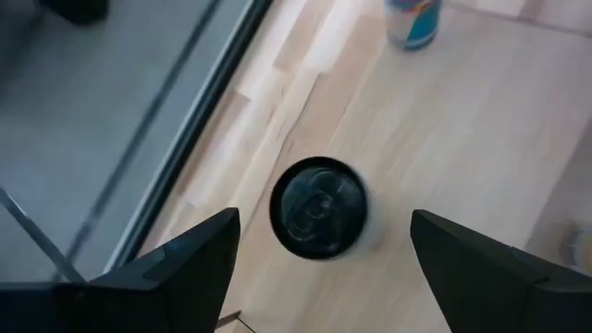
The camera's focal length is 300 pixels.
> How wide is the dark lid, for grasping purposes?
(1) 1 inch
(2) 2 inches
2
> Give me the depth of the dark lid.
(1) 3 inches
(2) 6 inches
(3) 2 inches
(4) 4 inches
2
